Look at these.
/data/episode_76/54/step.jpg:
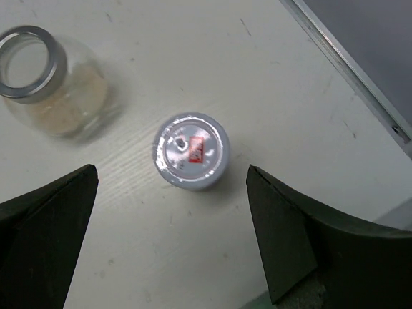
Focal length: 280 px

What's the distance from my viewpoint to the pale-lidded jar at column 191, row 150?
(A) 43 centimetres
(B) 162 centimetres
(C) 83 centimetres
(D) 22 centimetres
D

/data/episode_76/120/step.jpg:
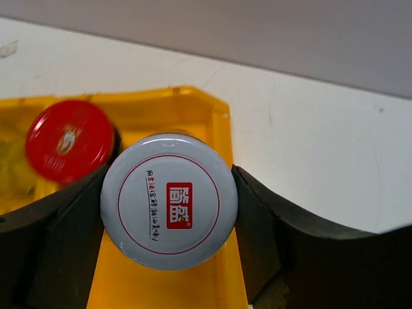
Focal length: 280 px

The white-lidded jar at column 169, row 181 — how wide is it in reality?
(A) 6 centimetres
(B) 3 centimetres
A

